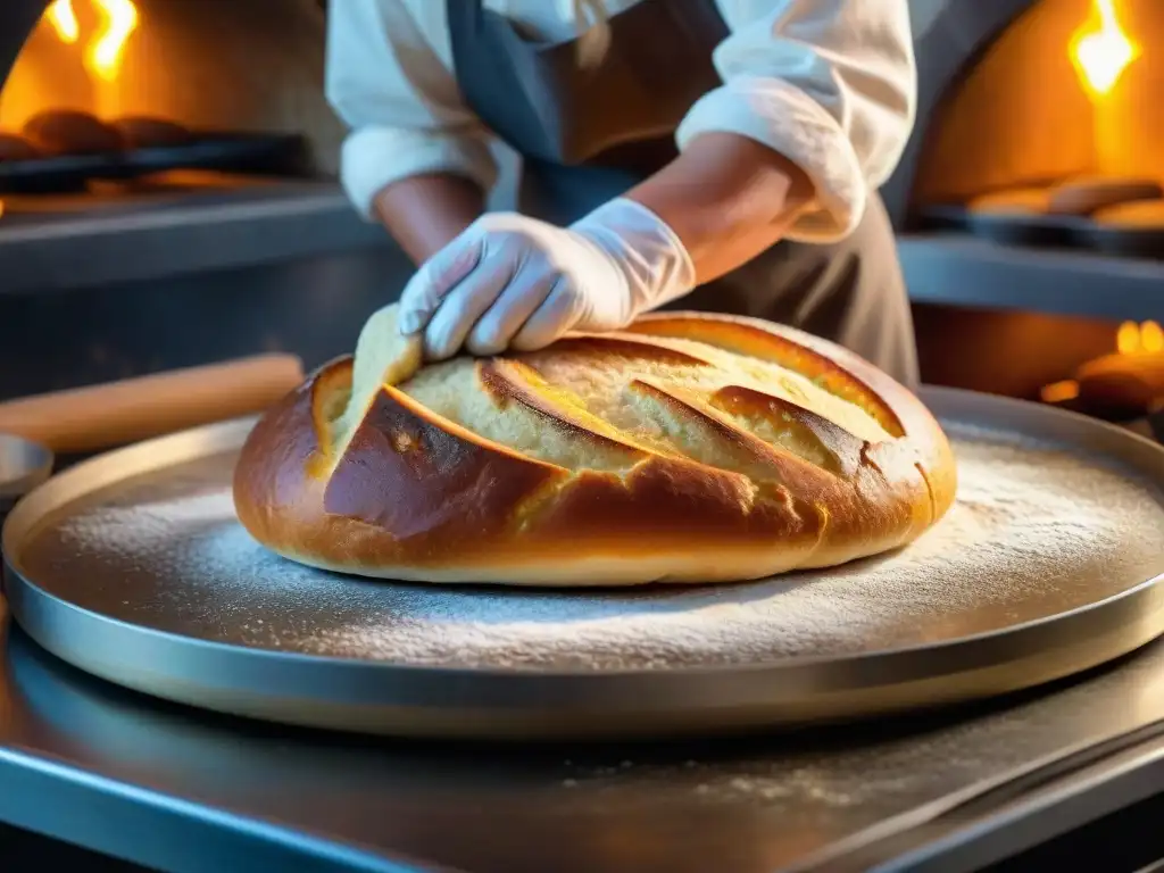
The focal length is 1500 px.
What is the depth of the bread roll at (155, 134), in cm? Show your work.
Opposite edges: (117, 134), (188, 128)
Physical size ~ 14.6 cm
Size in pixels = sqrt((188 - 117)**2 + (134 - 128)**2) = 71 px
Distance = focal length * physical size / size in pixels = 1500 * 14.6 / 71 = 308.5 cm
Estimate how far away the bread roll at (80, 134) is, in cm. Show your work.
Opposite edges: (22, 131), (119, 131)
Physical size ~ 18.3 cm
Size in pixels = 119 - 22 = 97 px
Distance = focal length * physical size / size in pixels = 1500 * 18.3 / 97 = 283.0 cm
